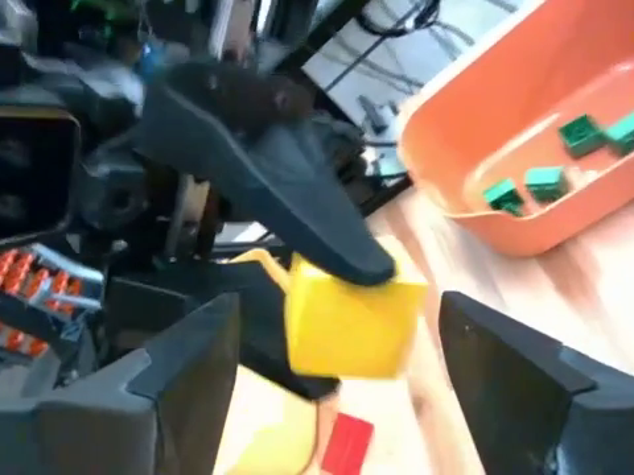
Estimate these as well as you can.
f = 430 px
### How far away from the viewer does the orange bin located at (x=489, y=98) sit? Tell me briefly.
Close to 48.6 centimeters.

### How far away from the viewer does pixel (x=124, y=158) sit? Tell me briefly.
Close to 14.0 centimeters.

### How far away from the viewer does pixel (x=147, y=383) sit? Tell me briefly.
Close to 6.1 centimeters.

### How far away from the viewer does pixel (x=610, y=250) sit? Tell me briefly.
Close to 39.4 centimeters.

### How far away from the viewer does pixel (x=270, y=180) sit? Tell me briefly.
Close to 11.4 centimeters.

